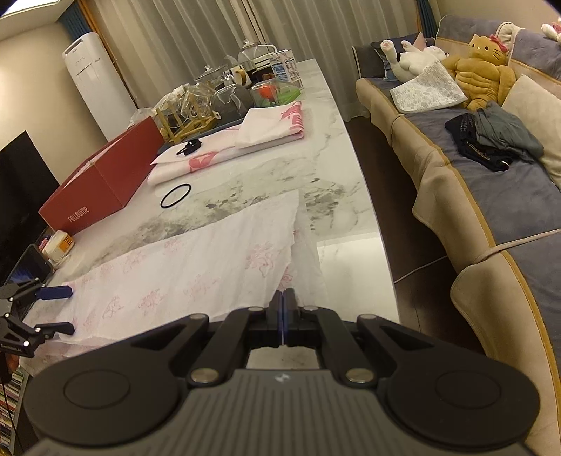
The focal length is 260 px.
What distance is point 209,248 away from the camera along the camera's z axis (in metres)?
0.211

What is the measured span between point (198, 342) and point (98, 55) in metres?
2.496

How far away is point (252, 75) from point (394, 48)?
0.951 metres

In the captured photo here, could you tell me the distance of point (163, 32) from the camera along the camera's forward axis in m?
1.602

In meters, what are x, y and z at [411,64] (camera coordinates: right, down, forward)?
(0.736, -1.002, 1.114)

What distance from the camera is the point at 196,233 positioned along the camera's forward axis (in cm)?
25.0

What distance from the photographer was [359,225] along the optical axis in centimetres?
20.1

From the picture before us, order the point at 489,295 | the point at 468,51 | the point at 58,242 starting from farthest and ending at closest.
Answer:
the point at 468,51 → the point at 489,295 → the point at 58,242

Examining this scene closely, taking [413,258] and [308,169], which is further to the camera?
[413,258]

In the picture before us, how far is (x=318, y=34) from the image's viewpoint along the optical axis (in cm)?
161.1

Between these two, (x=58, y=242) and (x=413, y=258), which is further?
(x=413, y=258)

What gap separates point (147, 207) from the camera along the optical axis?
1.243 ft

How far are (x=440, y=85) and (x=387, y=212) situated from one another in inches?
27.70

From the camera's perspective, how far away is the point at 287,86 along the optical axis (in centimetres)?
51.3

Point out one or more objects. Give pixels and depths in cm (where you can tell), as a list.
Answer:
- phone (30, 263)
- sofa (491, 196): 52.8 cm
- bag (193, 274): 19.5 cm

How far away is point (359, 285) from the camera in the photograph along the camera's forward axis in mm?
164

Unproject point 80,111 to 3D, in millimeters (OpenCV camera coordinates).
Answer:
(-1805, -1148, 1591)

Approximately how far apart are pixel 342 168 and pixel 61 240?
21.14 inches
